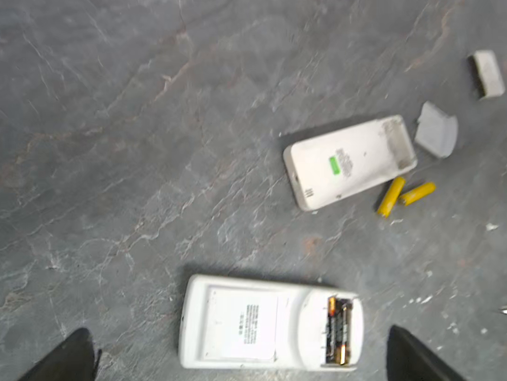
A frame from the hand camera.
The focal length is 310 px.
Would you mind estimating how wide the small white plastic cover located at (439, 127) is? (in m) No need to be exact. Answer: 0.05
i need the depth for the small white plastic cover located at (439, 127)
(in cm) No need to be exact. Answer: 35
